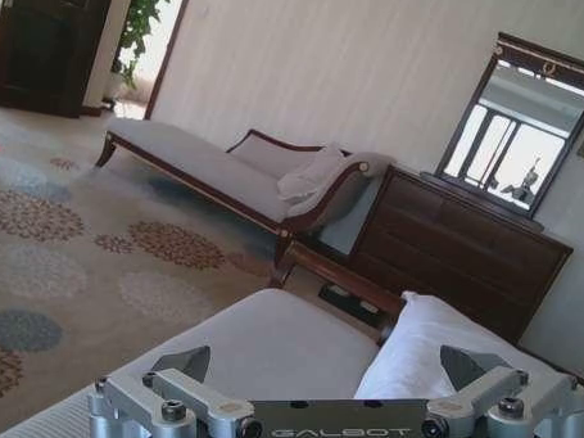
Prompt: If you stretched a string from the grey striped bench at (259,350) straight to the spot at pixel (408,362), how long would it be? Roughly is fine. Spell it out.
Response: Thirty-nine centimetres

Prompt: What's the front-to-back distance from the grey striped bench at (259,350) to the spot at pixel (180,168), relative to the camera? Roughly is fine. Spell it out.
Response: Two hundred five centimetres

Prompt: Using depth, how far is the spot at pixel (286,8) from the spot at pixel (113,134)? Roughly is fine. Spell it out.
Response: One hundred fifty-five centimetres

Prompt: What's the depth to the spot at pixel (408,362)? Roughly is fine. Spell it out.
Response: One hundred twenty-two centimetres

